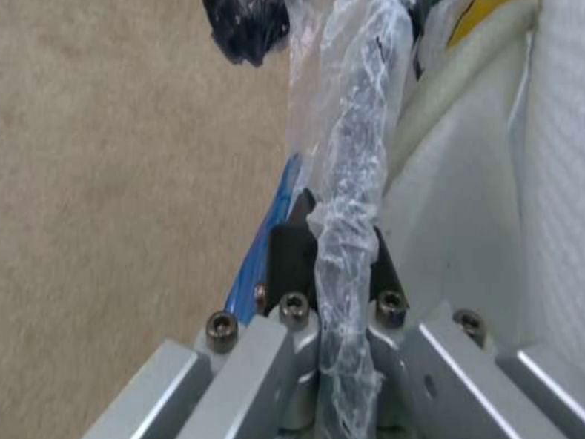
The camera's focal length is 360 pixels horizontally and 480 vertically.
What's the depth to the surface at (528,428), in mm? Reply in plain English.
From the lens, the surface at (528,428) is about 64 millimeters away.
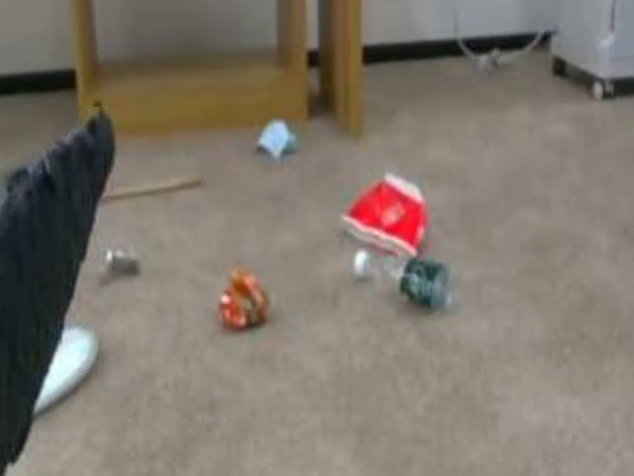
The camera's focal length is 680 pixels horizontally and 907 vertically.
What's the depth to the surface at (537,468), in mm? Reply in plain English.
From the lens, the surface at (537,468) is about 779 millimeters away.
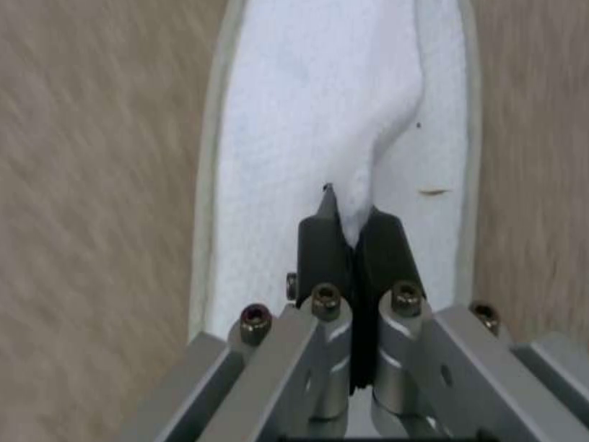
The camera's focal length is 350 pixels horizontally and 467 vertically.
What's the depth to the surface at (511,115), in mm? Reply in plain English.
From the lens, the surface at (511,115) is about 154 millimeters away.
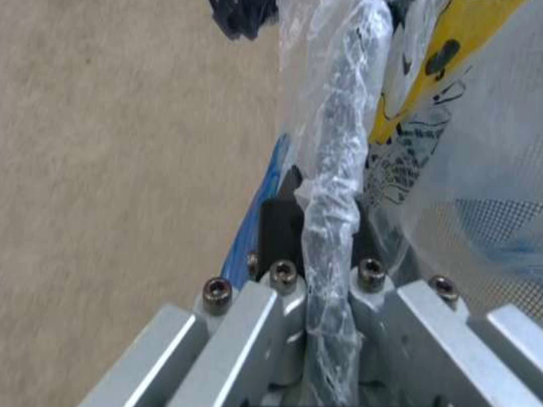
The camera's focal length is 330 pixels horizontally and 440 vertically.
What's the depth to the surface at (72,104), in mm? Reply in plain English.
From the lens, the surface at (72,104) is about 490 millimeters away.
